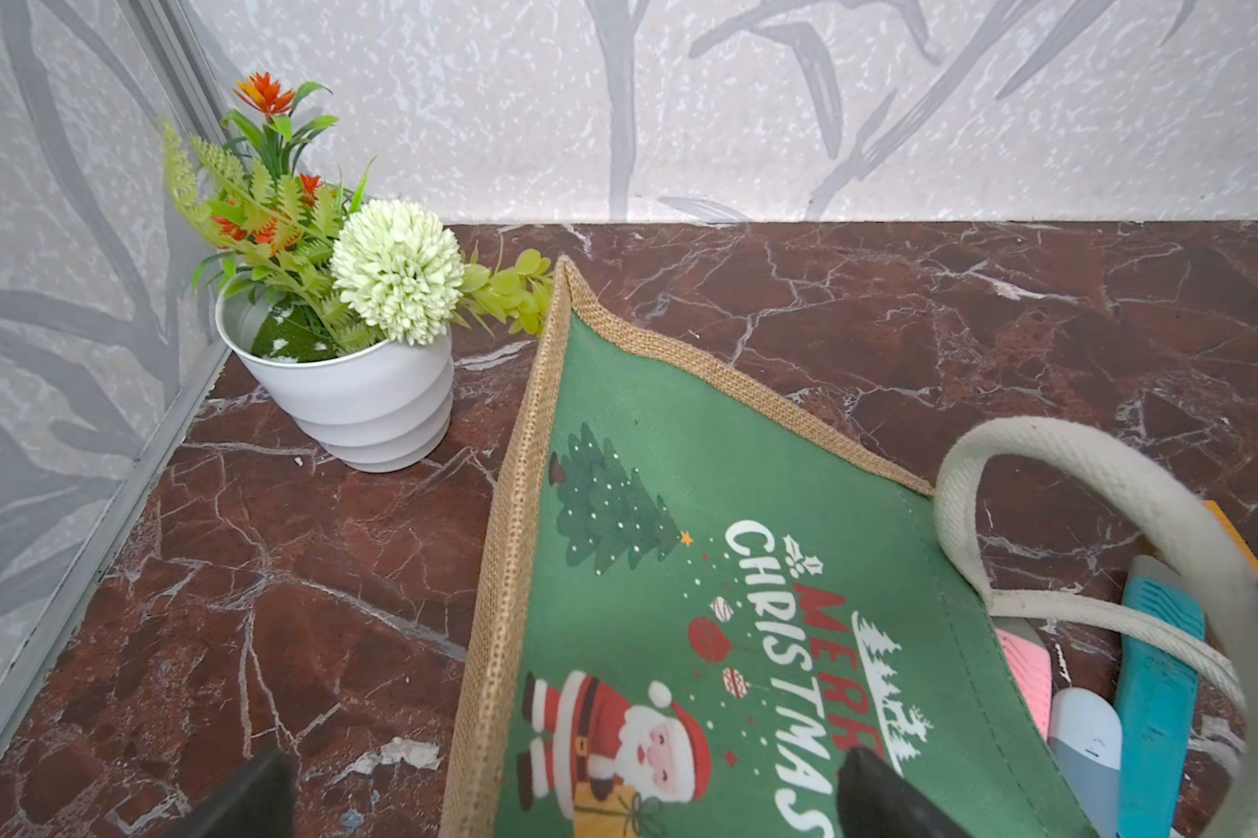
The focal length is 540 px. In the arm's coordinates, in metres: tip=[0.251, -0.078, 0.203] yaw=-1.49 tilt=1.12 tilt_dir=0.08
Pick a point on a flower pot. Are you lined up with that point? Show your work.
Flower pot: pixel (367, 401)
Spot straight below the gripper: (569, 818)
Error right in the picture ≈ -0.113 m
Error up in the picture ≈ 0.199 m
Picture right, in the arm's axes = (cos(yaw), sin(yaw)) = (cos(-1.49), sin(-1.49)) = (0.081, -0.997)
Picture up, in the arm's axes = (-sin(yaw), cos(yaw)) = (0.997, 0.081)
Move = error right * picture right + error up * picture up = -0.113 * (0.081, -0.997) + 0.199 * (0.997, 0.081) = (0.189, 0.129) m
Target = tip + move = (0.251, -0.078) + (0.189, 0.129) = (0.440, 0.051) m
Distance to move = sqrt(0.189^2 + 0.129^2) = 0.229 m
Lined up (within 0.02 m)? 0.229 >= 0.02, so no
